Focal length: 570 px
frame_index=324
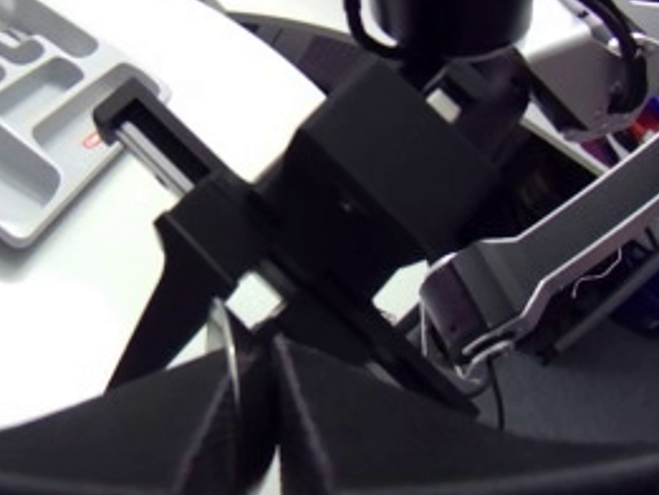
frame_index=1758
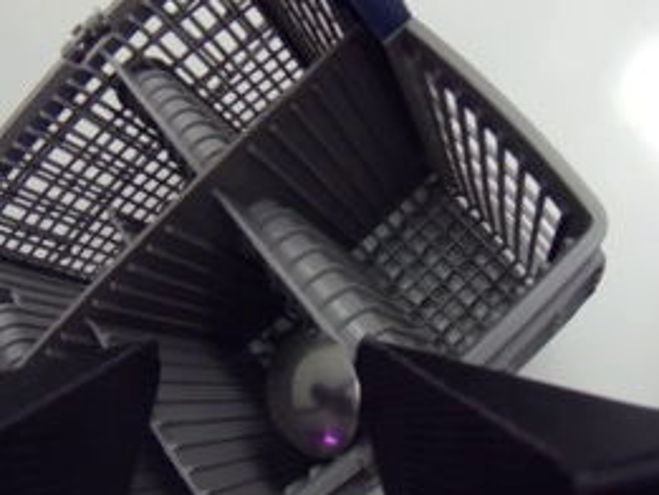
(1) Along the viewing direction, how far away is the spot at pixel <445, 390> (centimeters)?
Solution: 7.3 centimetres.
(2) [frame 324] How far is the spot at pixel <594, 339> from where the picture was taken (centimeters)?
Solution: 234.2 centimetres.
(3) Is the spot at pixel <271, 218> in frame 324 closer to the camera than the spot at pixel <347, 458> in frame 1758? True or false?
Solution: False.
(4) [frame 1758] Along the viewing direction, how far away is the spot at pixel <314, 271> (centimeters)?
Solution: 14.0 centimetres.
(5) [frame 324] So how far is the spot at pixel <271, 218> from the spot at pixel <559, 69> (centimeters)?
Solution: 11.7 centimetres.
